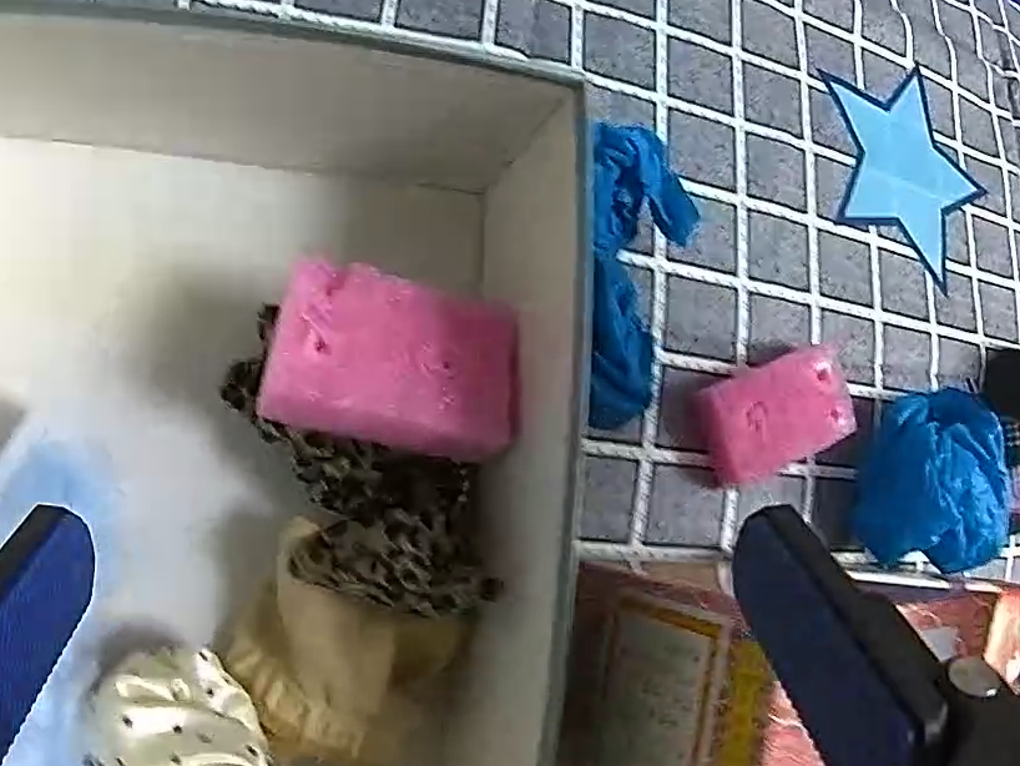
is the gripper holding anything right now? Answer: no, nothing
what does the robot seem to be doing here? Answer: it seems to be sorting soft items like sponges and cloths into or out of a box.
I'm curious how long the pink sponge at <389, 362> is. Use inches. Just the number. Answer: 2.9
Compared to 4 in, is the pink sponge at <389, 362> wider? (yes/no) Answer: No.
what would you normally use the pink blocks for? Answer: they look like sponges, which are used for wiping and scrubbing things clean.
